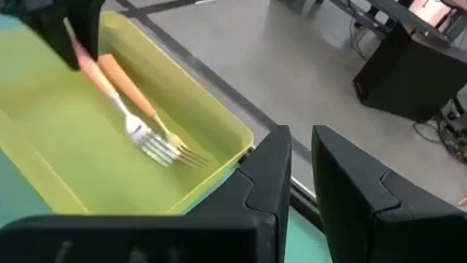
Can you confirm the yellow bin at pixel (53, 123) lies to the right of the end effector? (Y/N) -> N.
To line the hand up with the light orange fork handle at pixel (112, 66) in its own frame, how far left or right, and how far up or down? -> Left by 219 mm / down by 82 mm.
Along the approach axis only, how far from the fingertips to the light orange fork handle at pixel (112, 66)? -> 330 mm.
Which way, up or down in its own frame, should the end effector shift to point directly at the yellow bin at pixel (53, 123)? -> Down.
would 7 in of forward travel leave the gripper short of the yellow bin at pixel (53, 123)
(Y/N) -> Y.
